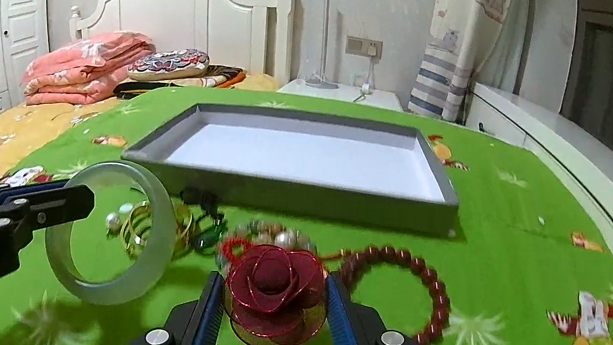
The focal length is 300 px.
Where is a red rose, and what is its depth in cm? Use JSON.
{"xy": [276, 286], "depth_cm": 10.7}
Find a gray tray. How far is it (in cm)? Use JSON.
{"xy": [295, 162], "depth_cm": 30.9}
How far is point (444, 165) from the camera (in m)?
0.33
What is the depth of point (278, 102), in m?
0.50
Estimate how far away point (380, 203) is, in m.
0.21
